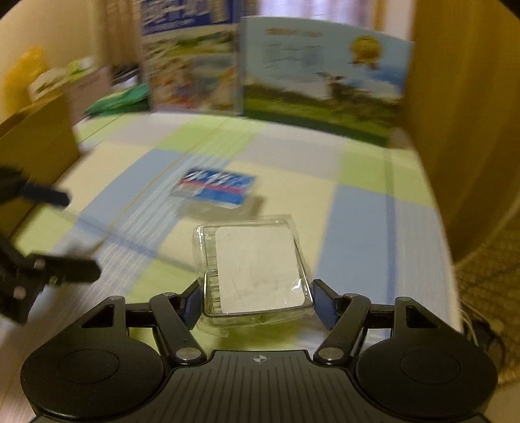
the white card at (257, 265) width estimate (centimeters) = 4.4
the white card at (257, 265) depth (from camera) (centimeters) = 13.1
